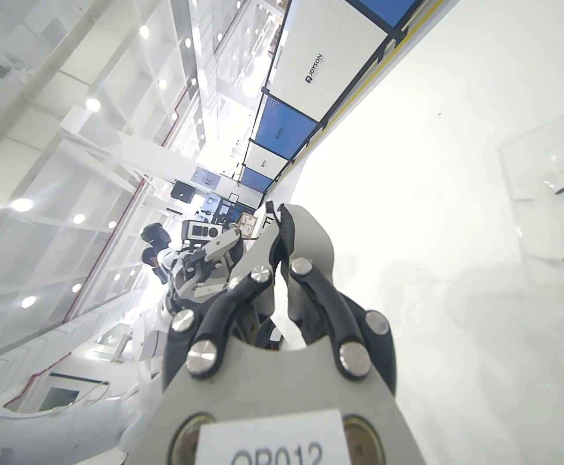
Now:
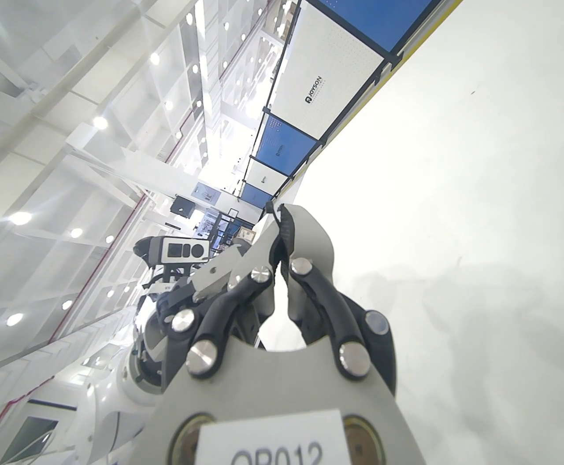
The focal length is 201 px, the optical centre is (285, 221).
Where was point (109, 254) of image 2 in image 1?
[113, 239]
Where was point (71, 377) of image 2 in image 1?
[86, 353]
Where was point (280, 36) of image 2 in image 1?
[278, 3]
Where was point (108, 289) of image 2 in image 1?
[114, 272]
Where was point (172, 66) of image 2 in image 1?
[164, 40]
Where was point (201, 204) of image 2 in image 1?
[201, 188]
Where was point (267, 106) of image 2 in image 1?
[266, 86]
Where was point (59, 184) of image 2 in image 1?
[57, 170]
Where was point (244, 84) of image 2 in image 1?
[241, 59]
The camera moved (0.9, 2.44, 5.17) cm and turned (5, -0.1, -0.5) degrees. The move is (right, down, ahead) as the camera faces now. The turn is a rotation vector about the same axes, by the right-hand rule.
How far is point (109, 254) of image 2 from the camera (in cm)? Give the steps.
In image 1: (113, 239)
Lens distortion: too large to triangulate
Depth by eye ≈ 483.7 cm
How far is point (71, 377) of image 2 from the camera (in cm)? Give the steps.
In image 1: (86, 353)
Lens distortion: too large to triangulate
Depth by eye ≈ 402.2 cm
